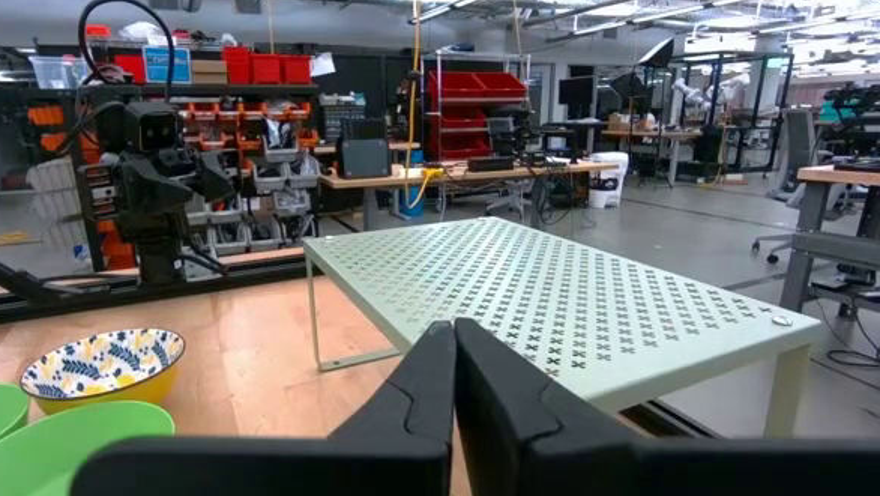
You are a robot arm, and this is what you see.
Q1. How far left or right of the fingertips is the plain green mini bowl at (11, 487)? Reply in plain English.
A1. Lining my fingers up with the plain green mini bowl at (11, 487) takes a sideways move of 26.6 centimetres left.

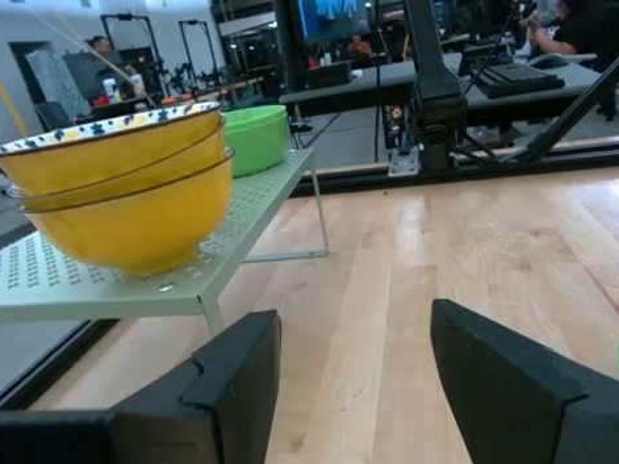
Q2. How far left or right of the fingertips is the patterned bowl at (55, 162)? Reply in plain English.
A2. Lining my fingers up with the patterned bowl at (55, 162) takes a sideways move of 12.1 centimetres left.

